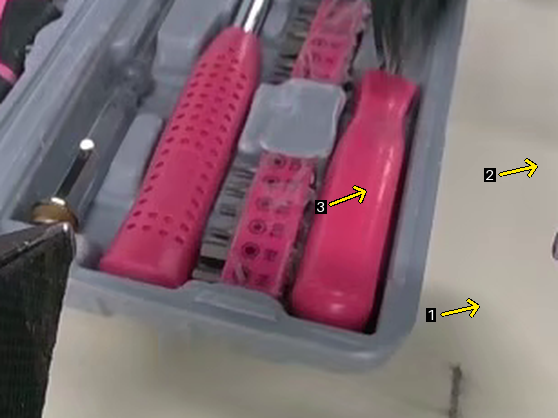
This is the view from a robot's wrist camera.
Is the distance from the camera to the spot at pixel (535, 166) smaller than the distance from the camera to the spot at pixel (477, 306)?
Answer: No
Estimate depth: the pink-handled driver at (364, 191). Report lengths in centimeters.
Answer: ~20.4 cm
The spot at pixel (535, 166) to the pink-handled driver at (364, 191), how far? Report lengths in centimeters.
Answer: ~7.0 cm
